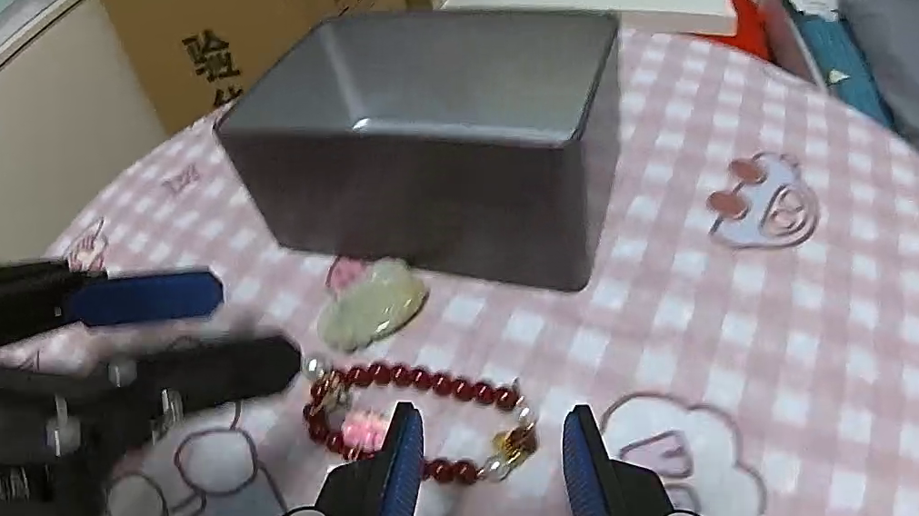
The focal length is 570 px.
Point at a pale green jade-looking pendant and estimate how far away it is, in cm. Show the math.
Position in the image: (370, 308)
Edge pixels: (326, 344), (414, 272)
Apparent span = √((414 − 326)² + (344 − 272)²) = 114 px
Actual span ≈ 4.3 cm
Distance = focal length × actual span / apparent span = 570 × 4.3 / 114 = 21.5 cm
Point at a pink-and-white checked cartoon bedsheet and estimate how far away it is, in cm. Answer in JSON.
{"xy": [808, 379], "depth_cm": 16.6}
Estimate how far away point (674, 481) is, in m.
0.154
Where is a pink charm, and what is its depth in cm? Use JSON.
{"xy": [365, 430], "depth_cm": 17.2}
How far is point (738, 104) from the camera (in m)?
0.264
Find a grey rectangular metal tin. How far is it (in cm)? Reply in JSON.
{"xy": [436, 180], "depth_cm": 17.9}
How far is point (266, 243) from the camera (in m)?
0.246
